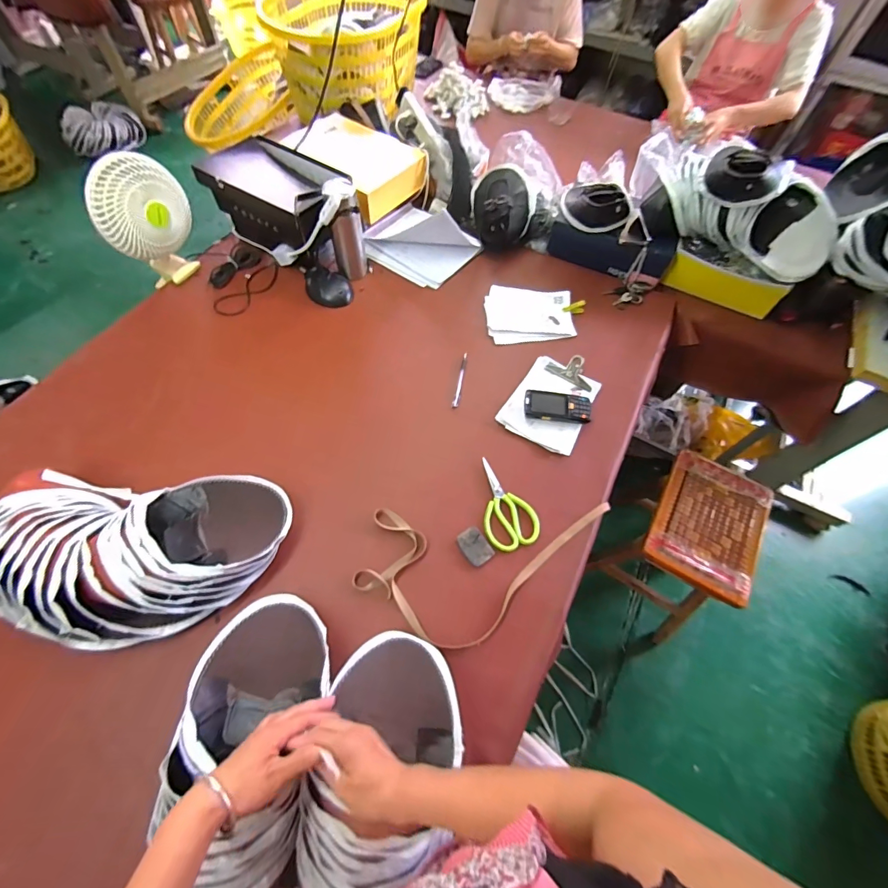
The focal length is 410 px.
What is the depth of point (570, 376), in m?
0.93
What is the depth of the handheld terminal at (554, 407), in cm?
90.0
